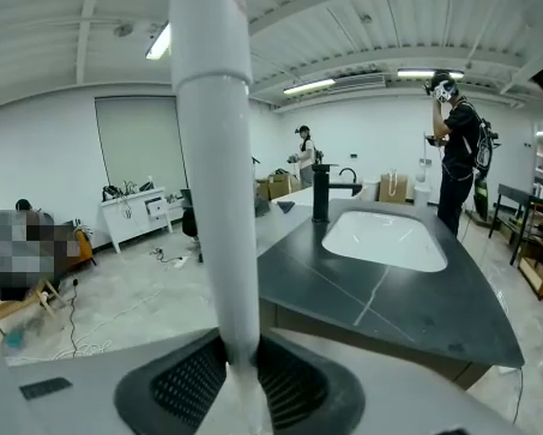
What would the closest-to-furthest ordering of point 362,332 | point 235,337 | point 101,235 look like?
point 235,337, point 362,332, point 101,235

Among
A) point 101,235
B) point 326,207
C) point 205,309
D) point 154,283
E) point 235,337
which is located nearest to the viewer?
point 235,337

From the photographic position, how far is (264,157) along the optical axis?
4627 millimetres

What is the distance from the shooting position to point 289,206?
1.70m

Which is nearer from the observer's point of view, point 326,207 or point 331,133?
point 326,207

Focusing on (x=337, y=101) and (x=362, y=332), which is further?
(x=337, y=101)

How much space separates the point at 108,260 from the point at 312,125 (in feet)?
17.08

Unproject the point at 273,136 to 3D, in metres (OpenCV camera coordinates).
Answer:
(0.098, -2.203, 4.782)

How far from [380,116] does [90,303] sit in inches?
227.10

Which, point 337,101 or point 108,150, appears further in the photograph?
point 337,101

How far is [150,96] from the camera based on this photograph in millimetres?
2562

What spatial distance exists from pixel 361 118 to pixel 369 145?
67.2 centimetres

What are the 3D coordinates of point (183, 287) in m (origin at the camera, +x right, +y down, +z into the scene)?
(-0.768, 0.610, 1.406)

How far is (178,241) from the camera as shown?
236.9cm

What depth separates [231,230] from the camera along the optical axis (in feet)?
0.21

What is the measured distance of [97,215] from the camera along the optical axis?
206.0 cm

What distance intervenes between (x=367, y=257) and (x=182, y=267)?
1811 millimetres

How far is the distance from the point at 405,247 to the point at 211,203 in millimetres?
546

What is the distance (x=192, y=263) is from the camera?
1799mm

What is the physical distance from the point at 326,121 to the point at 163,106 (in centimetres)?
369.9

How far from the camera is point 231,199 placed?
0.06 meters

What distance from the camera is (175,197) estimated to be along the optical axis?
3221 millimetres

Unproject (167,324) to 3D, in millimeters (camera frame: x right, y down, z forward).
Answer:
(-711, 734, 994)
